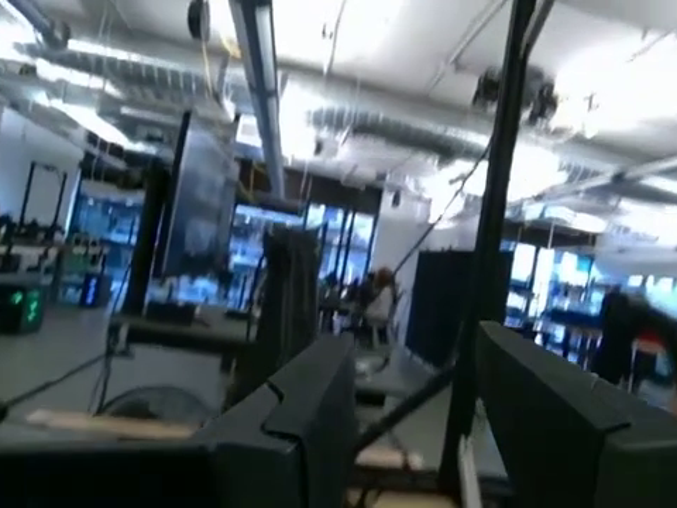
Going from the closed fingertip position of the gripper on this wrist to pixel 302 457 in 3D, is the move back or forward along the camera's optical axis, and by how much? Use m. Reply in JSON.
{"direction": "back", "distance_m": 0.049}

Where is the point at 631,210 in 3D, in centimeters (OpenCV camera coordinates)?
(317.6, -46.9, 472.9)

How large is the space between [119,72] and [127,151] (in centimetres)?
123.5

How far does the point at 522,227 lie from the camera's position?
16.273 ft

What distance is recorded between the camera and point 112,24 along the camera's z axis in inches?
152.34

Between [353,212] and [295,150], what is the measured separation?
90.3 centimetres

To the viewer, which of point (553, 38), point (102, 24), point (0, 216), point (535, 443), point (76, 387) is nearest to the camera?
point (535, 443)

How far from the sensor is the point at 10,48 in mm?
4034

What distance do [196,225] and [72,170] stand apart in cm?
453.8

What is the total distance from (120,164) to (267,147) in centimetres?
188.3

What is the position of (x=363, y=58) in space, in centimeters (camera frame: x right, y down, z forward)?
(19.1, -148.3, 346.7)

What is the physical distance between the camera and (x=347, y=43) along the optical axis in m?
3.328

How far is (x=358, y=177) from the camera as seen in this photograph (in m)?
5.024

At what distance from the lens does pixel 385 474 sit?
0.806 m

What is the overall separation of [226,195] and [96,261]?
161.73 inches

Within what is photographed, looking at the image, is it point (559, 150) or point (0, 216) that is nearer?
point (559, 150)

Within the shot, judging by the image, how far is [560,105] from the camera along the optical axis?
352.5 centimetres

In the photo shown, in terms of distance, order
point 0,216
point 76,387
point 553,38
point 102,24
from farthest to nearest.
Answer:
point 0,216 → point 102,24 → point 76,387 → point 553,38

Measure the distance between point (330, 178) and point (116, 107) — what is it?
7.581ft

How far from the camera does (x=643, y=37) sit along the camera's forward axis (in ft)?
8.922

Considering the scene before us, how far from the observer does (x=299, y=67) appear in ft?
12.262

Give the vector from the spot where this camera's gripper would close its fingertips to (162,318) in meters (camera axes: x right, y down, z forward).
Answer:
(-0.465, 0.144, 1.088)

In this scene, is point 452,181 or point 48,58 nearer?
point 48,58

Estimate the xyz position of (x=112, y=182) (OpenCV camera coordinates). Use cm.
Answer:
(-251.6, -79.4, 525.3)

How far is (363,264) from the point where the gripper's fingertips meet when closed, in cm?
484.2

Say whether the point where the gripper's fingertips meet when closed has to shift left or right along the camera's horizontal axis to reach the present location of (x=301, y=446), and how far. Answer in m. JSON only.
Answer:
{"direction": "left", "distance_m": 0.022}

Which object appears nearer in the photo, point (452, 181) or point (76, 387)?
point (76, 387)
